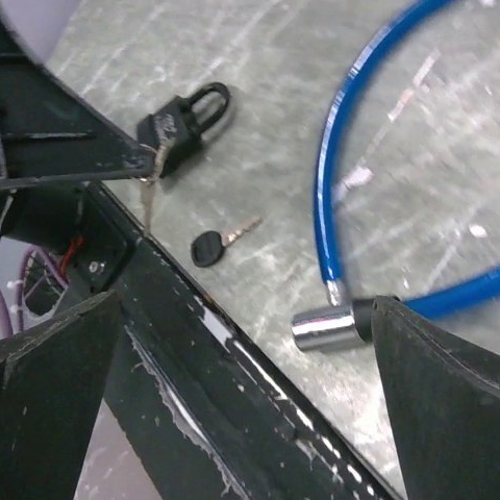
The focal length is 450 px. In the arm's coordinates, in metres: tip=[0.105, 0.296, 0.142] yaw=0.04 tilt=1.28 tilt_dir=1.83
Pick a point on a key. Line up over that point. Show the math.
Key: pixel (211, 242)
Going straight down, the gripper lands at: (392, 344)
Offset right in the image ≈ -0.127 m
Offset up in the image ≈ 0.084 m
Image right, in the arm's axes = (cos(yaw), sin(yaw)) = (cos(0.04), sin(0.04)) = (0.999, 0.040)
Image up, in the arm's axes = (-sin(yaw), cos(yaw)) = (-0.040, 0.999)
Move = offset right · image right + offset up · image up = -0.127 · (0.999, 0.040) + 0.084 · (-0.040, 0.999) = (-0.130, 0.079) m
Goal = tip + move = (0.105, 0.296) + (-0.130, 0.079) = (-0.025, 0.375) m
Length of the move = √((-0.130)² + 0.079²) = 0.152 m
Lined up already (within 0.02 m)? 0.152 ≥ 0.02, so no
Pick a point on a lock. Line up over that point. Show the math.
Lock: pixel (174, 122)
Going straight down, the gripper lands at: (392, 344)
Offset right in the image ≈ -0.153 m
Offset up in the image ≈ 0.187 m
Image right, in the arm's axes = (cos(yaw), sin(yaw)) = (cos(0.04), sin(0.04)) = (0.999, 0.040)
Image up, in the arm's axes = (-sin(yaw), cos(yaw)) = (-0.040, 0.999)
Move = offset right · image right + offset up · image up = -0.153 · (0.999, 0.040) + 0.187 · (-0.040, 0.999) = (-0.160, 0.181) m
Goal = tip + move = (0.105, 0.296) + (-0.160, 0.181) = (-0.055, 0.477) m
Length of the move = √((-0.160)² + 0.181²) = 0.242 m
Lined up already (within 0.02 m)? 0.242 ≥ 0.02, so no
